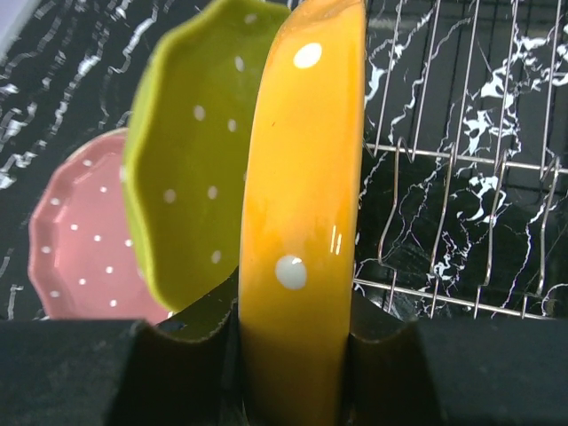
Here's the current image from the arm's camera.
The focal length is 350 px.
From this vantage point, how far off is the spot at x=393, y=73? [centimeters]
Estimated at 31.3 centimeters.
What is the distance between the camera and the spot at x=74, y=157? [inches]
That's 13.0 inches.
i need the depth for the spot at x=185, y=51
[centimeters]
The camera is 13.8 centimeters from the spot at x=185, y=51.
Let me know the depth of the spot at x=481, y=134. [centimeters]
About 29.1 centimeters.
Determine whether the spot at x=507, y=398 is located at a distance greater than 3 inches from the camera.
no
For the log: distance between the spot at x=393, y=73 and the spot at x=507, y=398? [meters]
My estimate is 0.318 meters.
